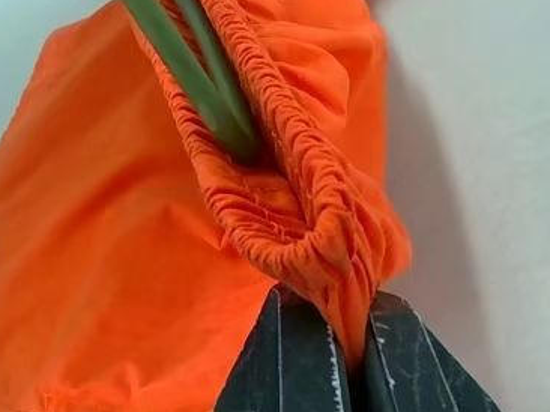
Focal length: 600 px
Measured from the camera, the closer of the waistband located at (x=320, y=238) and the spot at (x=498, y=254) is the waistband located at (x=320, y=238).
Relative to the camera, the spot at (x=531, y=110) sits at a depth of 9.6 in.
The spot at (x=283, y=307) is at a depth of 2.8 in.
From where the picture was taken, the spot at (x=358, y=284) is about 2.9 in away.
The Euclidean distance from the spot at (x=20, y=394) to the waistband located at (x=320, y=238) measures 6.5 in.
